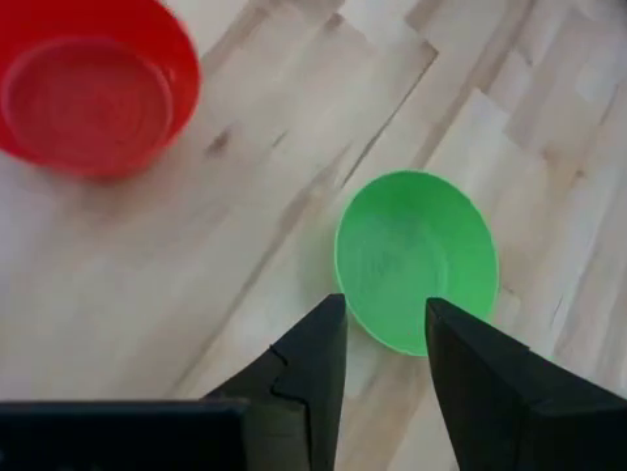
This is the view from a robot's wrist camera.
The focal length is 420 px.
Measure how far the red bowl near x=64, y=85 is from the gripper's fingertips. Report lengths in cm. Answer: 25.8 centimetres
